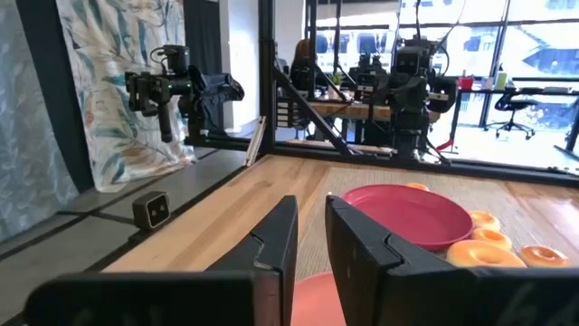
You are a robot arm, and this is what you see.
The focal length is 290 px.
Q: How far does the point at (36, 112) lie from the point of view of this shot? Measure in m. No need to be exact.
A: Somewhere near 1.96 m.
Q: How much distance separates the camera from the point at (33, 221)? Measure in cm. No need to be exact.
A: Close to 198 cm.
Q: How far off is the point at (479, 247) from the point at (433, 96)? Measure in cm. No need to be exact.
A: Roughly 29 cm.
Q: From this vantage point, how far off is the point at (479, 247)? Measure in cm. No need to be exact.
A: I'd estimate 36 cm.
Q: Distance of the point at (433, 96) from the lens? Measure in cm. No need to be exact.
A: The camera is 54 cm from the point at (433, 96).
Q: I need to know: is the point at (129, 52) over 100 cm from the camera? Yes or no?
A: yes
